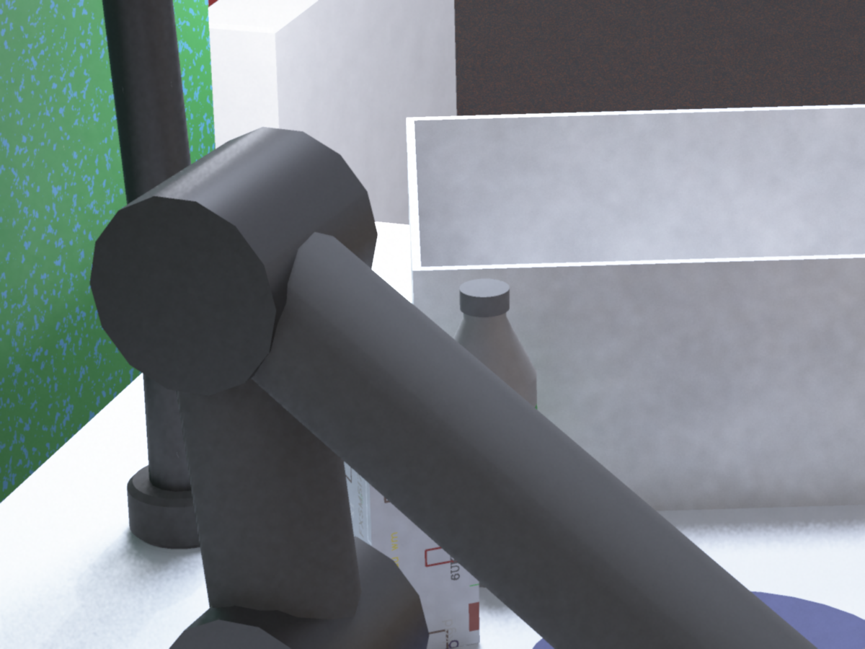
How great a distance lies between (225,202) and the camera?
1490 millimetres

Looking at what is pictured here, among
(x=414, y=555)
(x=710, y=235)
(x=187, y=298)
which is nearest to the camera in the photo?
(x=187, y=298)

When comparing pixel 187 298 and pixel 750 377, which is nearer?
pixel 187 298

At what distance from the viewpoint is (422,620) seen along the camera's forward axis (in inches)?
64.62

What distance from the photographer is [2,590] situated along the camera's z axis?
1957 millimetres

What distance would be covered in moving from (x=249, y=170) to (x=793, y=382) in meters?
0.591

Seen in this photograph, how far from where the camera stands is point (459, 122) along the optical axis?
2.250 metres

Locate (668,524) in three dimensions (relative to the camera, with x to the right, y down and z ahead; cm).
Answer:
(10.7, 9.0, 143.9)

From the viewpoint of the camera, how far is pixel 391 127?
3.530m

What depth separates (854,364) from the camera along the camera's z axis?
78.95 inches

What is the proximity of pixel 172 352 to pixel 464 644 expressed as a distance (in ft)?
1.388

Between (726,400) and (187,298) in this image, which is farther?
(726,400)

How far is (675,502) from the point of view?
203.9 centimetres

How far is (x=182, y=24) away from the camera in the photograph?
8.193 ft

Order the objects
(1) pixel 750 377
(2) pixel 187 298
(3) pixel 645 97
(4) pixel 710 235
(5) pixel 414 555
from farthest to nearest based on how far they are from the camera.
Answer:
(3) pixel 645 97, (4) pixel 710 235, (1) pixel 750 377, (5) pixel 414 555, (2) pixel 187 298

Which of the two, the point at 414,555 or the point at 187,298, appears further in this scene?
the point at 414,555

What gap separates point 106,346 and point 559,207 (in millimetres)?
383

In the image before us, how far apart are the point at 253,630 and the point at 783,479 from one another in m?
0.573

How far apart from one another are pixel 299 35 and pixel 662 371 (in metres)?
1.304

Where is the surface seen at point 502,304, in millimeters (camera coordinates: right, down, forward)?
(42, -12, 1898)

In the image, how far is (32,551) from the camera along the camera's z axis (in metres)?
2.008

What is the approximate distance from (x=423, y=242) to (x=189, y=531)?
37.3 centimetres

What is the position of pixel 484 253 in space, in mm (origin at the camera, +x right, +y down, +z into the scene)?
(37, -51, 2288)
